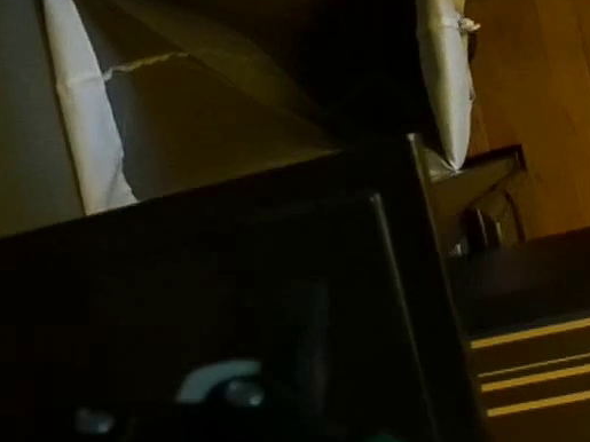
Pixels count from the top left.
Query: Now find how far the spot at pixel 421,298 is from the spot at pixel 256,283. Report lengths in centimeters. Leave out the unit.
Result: 5.3
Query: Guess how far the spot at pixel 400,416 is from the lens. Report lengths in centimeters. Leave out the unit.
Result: 25.9
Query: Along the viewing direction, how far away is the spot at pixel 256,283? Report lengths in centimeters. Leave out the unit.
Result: 26.8
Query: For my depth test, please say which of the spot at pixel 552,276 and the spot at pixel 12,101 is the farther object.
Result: spot at pixel 12,101
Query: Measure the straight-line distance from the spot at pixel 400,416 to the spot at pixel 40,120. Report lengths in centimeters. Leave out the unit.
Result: 44.1
